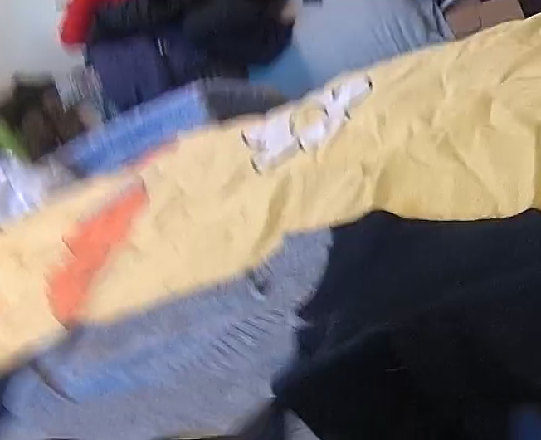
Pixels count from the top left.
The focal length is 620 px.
sensor-to-point at column 217, row 159 distance (meters): 0.49
range to the point at column 51, row 181 (meters): 0.79
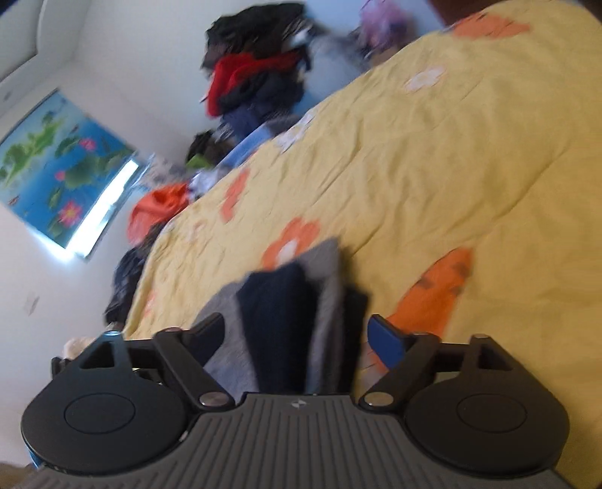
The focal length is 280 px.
sensor-to-point at column 147, row 46 distance (meters): 1.78
range to the point at column 135, row 55 (meters): 1.86
